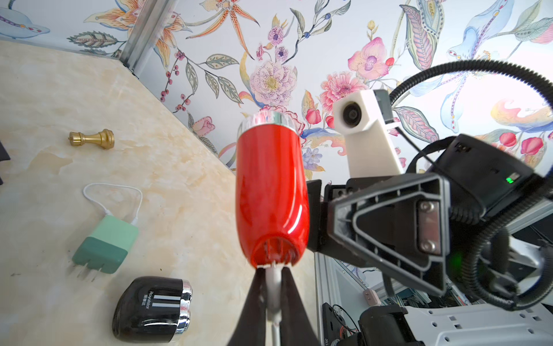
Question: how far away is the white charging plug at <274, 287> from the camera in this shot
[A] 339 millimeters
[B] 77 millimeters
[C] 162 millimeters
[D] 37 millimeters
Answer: B

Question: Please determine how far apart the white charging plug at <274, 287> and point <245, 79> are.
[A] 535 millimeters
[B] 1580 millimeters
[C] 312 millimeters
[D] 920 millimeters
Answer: A

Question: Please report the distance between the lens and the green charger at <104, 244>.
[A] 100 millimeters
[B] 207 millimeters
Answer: B

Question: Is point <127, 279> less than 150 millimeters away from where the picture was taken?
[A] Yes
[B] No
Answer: B

